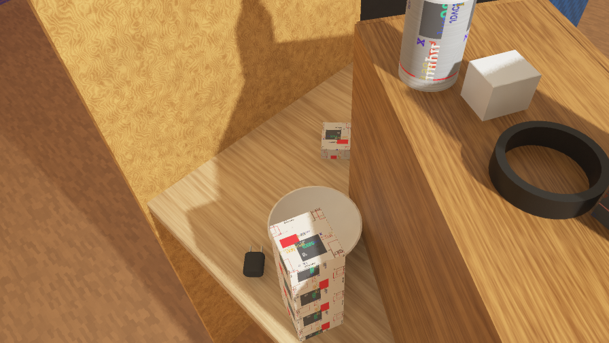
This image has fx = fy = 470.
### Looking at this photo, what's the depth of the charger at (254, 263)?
0.740 meters

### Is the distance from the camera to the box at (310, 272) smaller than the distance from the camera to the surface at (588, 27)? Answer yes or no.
yes

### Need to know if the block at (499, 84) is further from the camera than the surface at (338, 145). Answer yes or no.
no

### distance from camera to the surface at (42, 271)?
1.655 meters

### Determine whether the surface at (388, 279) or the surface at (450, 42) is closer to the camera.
the surface at (450, 42)

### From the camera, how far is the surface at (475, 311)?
0.360 meters

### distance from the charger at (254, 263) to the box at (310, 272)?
0.222 meters

